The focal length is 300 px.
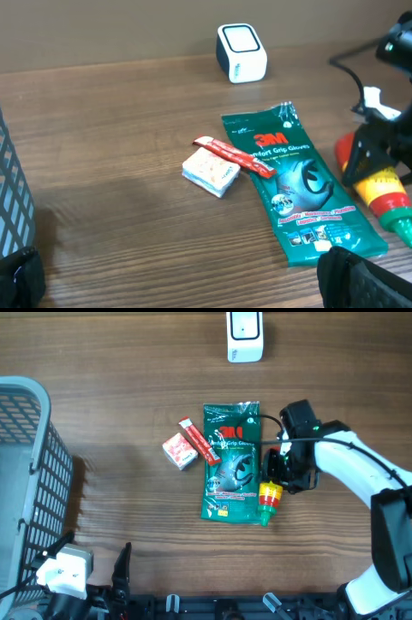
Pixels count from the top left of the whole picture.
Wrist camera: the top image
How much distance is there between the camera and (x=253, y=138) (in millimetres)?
514

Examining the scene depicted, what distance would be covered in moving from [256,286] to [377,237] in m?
0.18

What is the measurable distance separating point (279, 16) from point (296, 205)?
543 millimetres

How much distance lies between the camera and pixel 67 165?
45.9 centimetres

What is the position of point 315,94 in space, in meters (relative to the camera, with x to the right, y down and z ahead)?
(0.237, -0.130, 0.658)

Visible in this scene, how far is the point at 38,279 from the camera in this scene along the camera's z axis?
0.293 feet

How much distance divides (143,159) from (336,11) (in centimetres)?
66.6

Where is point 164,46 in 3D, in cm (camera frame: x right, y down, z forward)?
(-10.3, -26.5, 72.1)

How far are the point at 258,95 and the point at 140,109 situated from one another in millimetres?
250

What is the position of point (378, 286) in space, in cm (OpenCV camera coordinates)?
(4.2, 3.2, 7.3)

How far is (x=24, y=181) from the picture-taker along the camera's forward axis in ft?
1.06

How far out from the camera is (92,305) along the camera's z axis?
12.43 inches

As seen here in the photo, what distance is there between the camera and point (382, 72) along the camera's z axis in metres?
0.75

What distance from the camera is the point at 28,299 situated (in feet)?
0.27

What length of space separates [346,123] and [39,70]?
0.68 m

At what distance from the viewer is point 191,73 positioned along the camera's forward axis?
686 mm

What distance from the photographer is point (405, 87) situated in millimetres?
702

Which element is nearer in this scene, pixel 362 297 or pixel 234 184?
pixel 362 297

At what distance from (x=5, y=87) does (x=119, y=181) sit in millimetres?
391

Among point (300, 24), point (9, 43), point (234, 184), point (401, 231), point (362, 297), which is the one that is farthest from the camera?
point (300, 24)

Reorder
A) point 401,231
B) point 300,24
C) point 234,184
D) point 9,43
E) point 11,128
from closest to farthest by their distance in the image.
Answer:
1. point 401,231
2. point 234,184
3. point 11,128
4. point 9,43
5. point 300,24

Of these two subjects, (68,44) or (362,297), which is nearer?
(362,297)

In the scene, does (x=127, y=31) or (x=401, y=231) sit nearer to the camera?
(x=401, y=231)
